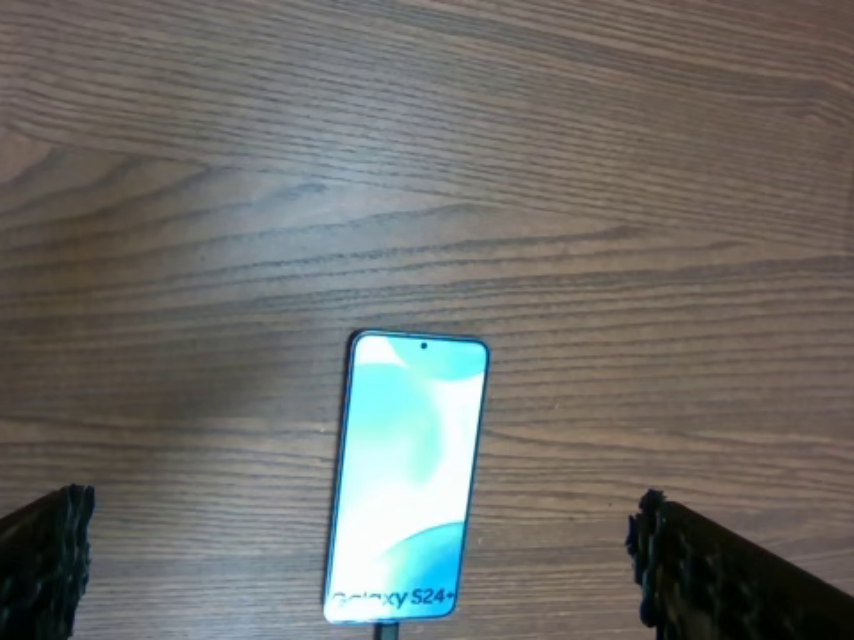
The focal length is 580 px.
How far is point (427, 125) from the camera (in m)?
0.290
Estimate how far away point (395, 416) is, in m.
0.299
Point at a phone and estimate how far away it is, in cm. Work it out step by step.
Position in the image: (415, 374)
Opposite edges: (338, 474), (471, 487)
Size in pixels = √((471 - 338)² + (487 - 474)²) = 134 px
Physical size ≈ 7.4 cm
Distance from the camera = focal length × physical size / size in pixels = 580 × 7.4 / 134 = 32.0 cm
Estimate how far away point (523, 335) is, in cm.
32.0
